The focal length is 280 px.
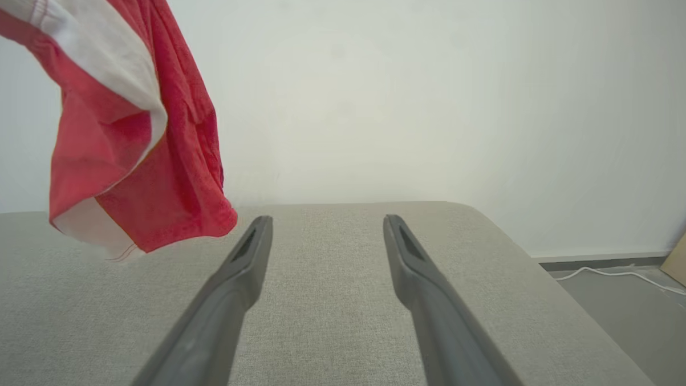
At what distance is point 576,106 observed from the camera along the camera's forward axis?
0.64 metres

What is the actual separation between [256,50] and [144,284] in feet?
1.46

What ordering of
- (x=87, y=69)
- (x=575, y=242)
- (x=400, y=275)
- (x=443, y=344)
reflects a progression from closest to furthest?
(x=443, y=344), (x=400, y=275), (x=87, y=69), (x=575, y=242)

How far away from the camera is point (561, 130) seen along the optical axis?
665 mm

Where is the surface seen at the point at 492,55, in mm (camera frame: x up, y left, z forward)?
(285, -310, 578)

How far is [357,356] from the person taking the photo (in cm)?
26.5

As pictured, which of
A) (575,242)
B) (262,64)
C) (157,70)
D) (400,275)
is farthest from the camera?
(575,242)

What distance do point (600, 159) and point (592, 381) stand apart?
0.67 metres

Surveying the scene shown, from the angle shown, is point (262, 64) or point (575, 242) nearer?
point (262, 64)

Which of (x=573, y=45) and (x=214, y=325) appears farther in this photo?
(x=573, y=45)

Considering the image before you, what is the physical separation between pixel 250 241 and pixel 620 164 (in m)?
0.99

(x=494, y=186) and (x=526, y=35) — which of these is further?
(x=494, y=186)

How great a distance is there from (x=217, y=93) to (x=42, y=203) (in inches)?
20.68

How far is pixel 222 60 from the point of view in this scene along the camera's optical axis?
1.755 feet

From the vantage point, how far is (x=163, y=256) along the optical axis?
36.2cm

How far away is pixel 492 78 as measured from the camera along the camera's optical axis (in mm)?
598

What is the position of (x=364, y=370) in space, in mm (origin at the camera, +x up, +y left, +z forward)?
(-163, -20, 255)

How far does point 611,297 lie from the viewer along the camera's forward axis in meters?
0.77

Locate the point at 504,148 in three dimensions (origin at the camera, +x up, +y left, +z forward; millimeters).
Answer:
(106, -385, 670)

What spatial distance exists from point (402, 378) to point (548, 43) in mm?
691

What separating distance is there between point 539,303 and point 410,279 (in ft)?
1.18

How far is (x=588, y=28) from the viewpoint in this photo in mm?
569

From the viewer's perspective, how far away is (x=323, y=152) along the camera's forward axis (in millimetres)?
633
